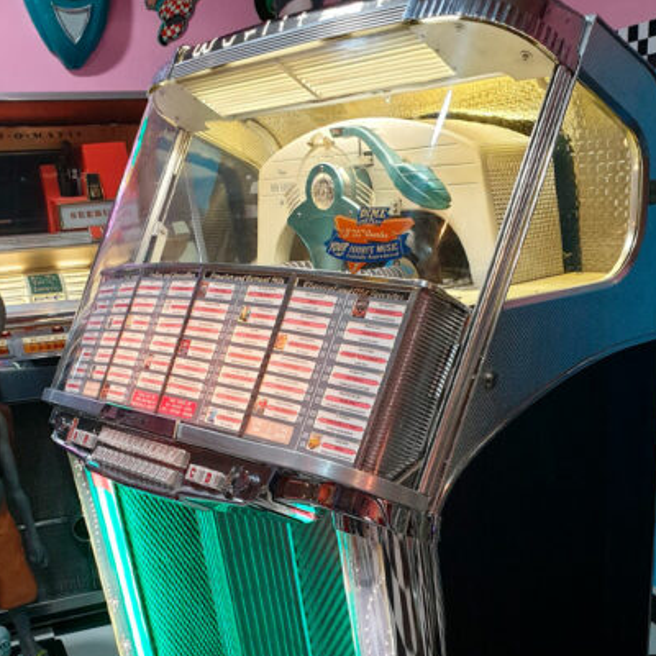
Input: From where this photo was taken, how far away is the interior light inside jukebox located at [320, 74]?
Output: 207.1 cm
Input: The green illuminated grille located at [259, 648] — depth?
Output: 220.3 cm
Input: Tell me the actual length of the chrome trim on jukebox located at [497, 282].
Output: 65.8 cm
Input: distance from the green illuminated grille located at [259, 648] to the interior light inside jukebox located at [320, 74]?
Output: 98.3 cm
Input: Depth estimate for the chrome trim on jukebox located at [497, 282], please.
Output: 180.0 cm
